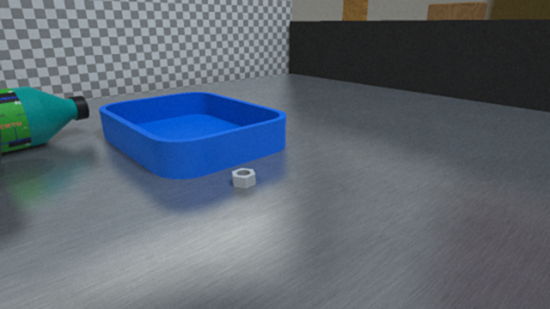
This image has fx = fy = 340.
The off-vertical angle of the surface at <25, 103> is 38 degrees.
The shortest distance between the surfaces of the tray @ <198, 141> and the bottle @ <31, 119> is 1.5 cm.
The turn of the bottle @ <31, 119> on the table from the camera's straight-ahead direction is 40 degrees.
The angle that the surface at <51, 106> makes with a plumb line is 24 degrees.
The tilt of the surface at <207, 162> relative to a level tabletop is 90 degrees.
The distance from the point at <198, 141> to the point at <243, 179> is 5.5 cm.
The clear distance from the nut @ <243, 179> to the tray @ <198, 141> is 2.8 cm.
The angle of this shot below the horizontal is 21 degrees.
